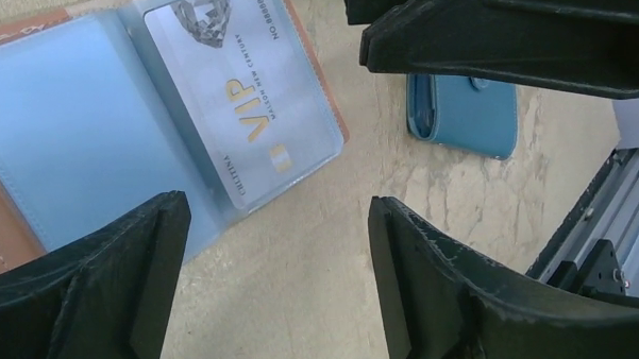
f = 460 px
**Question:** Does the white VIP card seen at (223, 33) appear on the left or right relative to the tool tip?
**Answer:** left

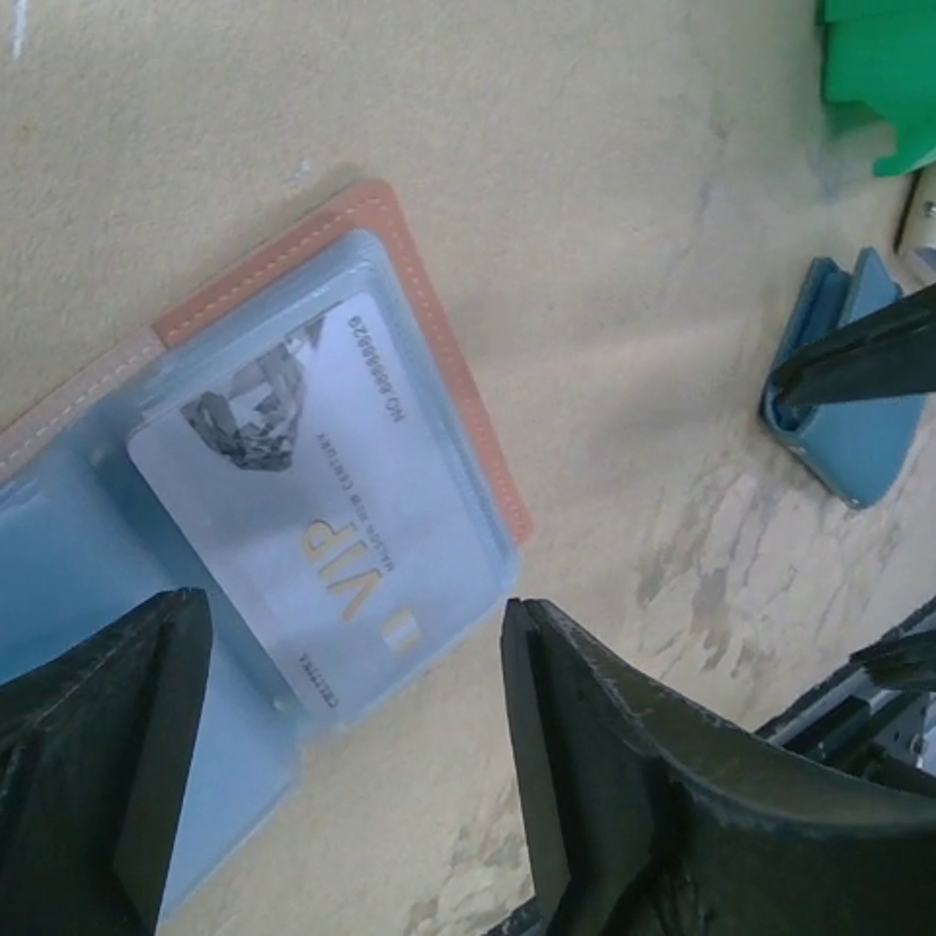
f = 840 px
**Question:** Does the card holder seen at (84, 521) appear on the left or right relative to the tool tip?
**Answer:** left

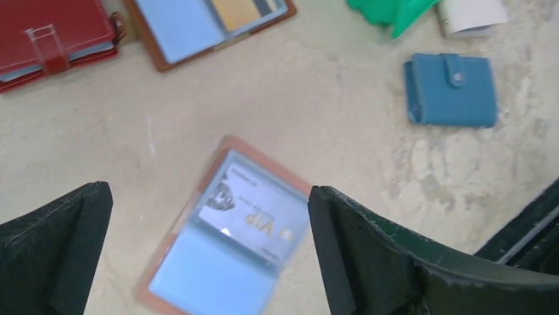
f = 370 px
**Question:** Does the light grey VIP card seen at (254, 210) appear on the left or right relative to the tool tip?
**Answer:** right

